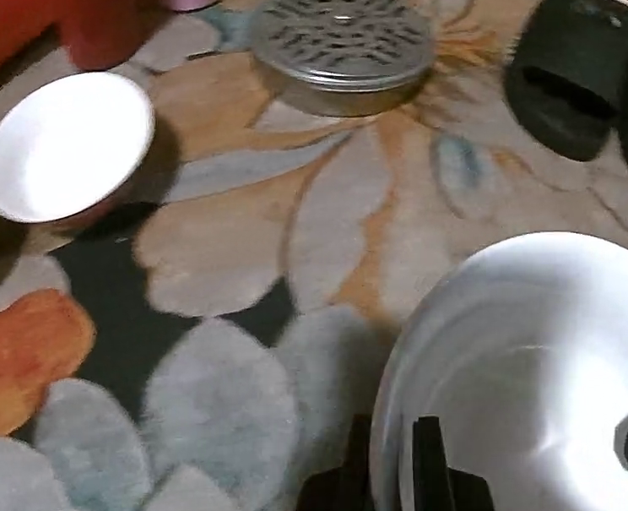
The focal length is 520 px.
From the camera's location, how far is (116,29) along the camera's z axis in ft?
1.158

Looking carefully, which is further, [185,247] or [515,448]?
[185,247]

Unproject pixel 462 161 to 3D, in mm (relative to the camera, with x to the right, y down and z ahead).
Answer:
(101, -67, 350)

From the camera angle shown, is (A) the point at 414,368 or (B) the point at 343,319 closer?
(A) the point at 414,368

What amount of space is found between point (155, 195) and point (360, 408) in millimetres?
180

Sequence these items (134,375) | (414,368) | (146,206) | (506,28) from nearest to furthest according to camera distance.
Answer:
(414,368) < (134,375) < (146,206) < (506,28)

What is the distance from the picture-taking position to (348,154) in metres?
0.345

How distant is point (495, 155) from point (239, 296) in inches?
8.13

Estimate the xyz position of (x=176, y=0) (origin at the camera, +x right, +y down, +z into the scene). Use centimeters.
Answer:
(-12.3, -21.5, 39.6)

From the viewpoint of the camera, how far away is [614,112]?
35.7 cm

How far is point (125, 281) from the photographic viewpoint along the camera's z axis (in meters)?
0.292

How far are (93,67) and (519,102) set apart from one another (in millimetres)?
332

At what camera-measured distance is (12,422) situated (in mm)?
248

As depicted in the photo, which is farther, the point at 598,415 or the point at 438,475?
the point at 598,415

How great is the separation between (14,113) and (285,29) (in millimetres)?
194

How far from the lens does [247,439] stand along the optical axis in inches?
10.07

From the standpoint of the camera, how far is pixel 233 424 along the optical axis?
259 mm

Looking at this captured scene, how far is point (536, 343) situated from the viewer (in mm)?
136

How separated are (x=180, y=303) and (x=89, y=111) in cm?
14.0

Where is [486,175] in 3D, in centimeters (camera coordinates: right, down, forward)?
(11.9, -5.7, 34.7)

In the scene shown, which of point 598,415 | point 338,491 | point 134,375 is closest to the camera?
point 338,491

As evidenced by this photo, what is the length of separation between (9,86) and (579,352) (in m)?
0.436

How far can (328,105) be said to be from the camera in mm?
349
